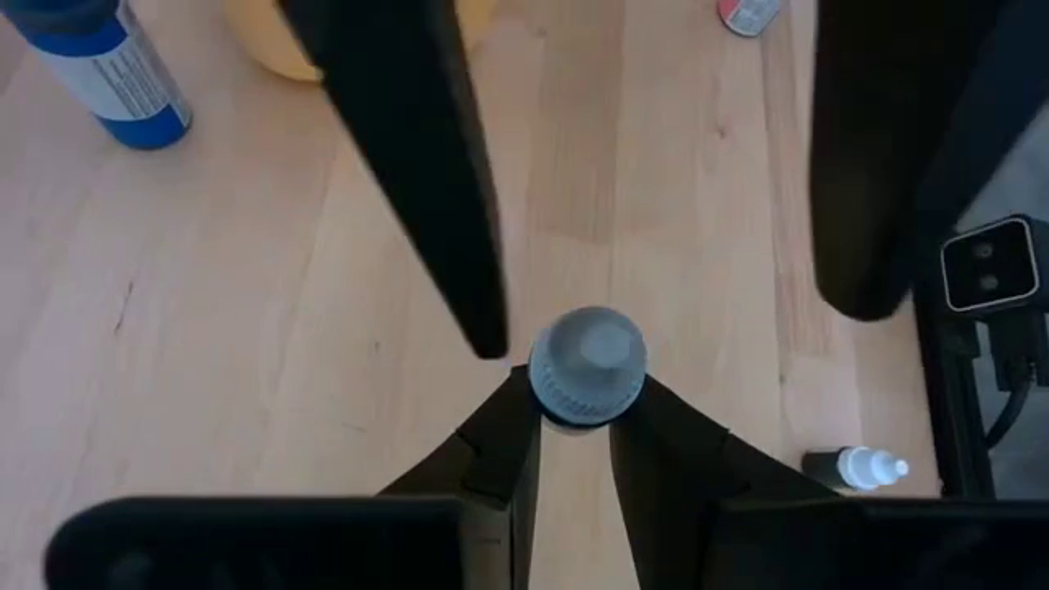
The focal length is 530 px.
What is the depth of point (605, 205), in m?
0.279
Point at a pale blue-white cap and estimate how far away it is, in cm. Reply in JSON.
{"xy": [587, 359], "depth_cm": 7.5}
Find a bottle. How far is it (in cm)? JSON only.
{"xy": [854, 467], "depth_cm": 22.8}
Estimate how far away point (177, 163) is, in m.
0.239
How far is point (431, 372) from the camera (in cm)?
23.5
